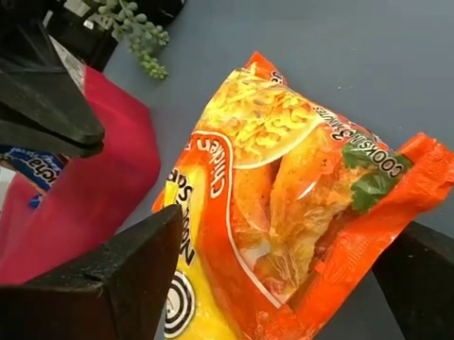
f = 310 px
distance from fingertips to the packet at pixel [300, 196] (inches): 0.7
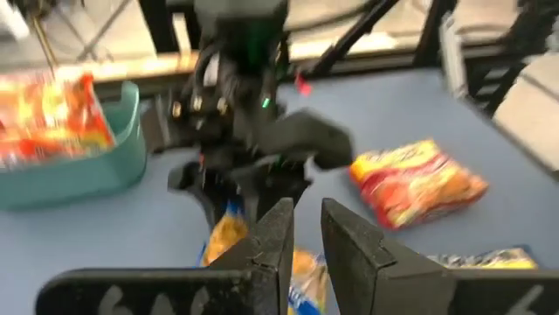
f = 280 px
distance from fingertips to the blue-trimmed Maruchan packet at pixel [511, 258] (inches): 10.4
